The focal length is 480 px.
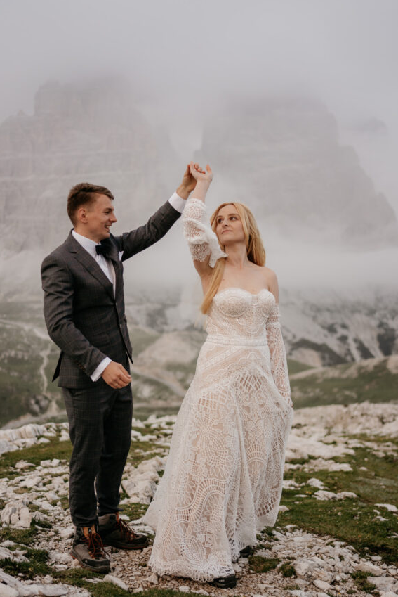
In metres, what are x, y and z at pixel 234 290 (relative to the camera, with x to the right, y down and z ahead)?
(0.47, -0.11, 6.41)

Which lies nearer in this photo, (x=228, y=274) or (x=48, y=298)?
(x=48, y=298)

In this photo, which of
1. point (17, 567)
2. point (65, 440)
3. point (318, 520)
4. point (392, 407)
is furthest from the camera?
point (392, 407)

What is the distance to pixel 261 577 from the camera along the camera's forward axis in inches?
232

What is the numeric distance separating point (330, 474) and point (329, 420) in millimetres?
17697

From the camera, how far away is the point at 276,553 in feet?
22.0

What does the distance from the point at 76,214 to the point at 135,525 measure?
189 inches

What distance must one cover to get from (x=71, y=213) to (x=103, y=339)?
1.66 metres

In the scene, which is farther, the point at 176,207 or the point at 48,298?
the point at 176,207

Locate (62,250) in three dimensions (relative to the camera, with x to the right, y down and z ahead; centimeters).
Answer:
(-166, -58, 587)

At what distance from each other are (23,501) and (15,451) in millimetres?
5396

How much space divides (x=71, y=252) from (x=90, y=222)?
50 cm

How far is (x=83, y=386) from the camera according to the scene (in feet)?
19.2

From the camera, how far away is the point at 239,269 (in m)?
6.84

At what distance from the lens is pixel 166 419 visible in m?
22.3

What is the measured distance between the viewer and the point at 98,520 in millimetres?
6370

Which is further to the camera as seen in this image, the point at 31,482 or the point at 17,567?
the point at 31,482

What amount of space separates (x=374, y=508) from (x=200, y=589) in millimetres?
5133

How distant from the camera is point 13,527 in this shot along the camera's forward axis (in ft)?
22.1

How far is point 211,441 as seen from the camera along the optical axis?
602 cm

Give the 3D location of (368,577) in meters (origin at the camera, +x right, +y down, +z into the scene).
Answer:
(2.17, 3.55, 6.01)

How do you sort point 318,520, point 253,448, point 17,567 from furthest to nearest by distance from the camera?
point 318,520
point 253,448
point 17,567

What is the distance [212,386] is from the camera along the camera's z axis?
6.17 m
